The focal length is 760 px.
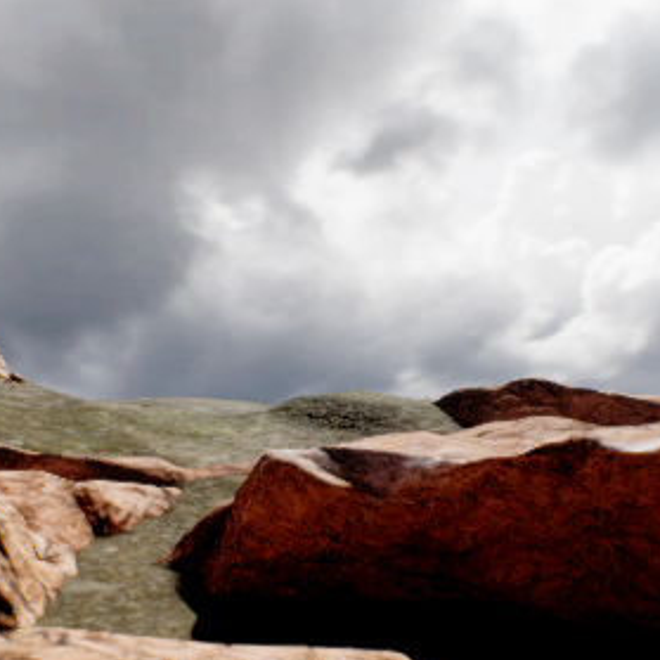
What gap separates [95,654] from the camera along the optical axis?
16232 millimetres

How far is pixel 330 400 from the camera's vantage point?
74.3 m

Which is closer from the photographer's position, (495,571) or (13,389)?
(495,571)

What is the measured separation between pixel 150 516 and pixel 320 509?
15026 millimetres

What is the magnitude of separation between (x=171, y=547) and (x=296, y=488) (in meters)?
10.1

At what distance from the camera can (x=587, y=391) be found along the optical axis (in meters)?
69.6

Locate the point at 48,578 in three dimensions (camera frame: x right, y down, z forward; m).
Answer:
(-10.91, 9.74, 28.40)

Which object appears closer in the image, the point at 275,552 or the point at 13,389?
the point at 275,552

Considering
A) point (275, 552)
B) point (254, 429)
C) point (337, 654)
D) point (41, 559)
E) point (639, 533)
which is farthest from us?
point (254, 429)

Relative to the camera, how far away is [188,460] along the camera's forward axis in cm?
5143

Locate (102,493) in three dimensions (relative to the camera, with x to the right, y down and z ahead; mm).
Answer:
(-11446, 8380, 37240)

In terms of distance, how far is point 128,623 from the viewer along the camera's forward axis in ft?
82.9

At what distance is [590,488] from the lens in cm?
2421

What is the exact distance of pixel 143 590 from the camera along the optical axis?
28408 mm

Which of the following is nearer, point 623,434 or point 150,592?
point 150,592

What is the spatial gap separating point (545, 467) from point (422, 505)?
4260 millimetres

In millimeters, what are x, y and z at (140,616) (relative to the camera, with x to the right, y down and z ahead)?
(-6694, 10210, 25900)

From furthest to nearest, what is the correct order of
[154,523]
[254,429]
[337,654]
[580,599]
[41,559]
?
[254,429] → [154,523] → [41,559] → [580,599] → [337,654]

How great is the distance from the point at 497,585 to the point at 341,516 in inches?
231

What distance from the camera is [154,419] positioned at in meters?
69.7

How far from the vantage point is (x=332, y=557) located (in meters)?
27.3

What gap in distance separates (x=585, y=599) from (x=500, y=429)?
11.3m

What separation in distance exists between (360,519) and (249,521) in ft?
14.2
